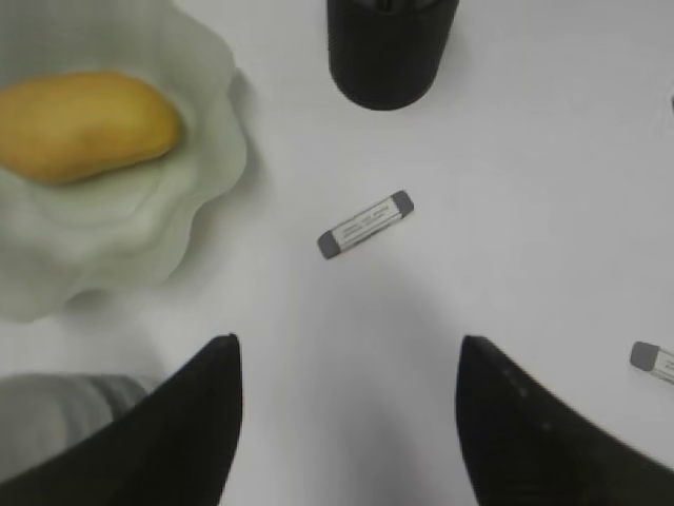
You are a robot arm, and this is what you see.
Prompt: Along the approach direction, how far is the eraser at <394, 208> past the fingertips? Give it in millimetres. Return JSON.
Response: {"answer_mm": 218}

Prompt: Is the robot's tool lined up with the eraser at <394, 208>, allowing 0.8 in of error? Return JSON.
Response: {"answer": false}

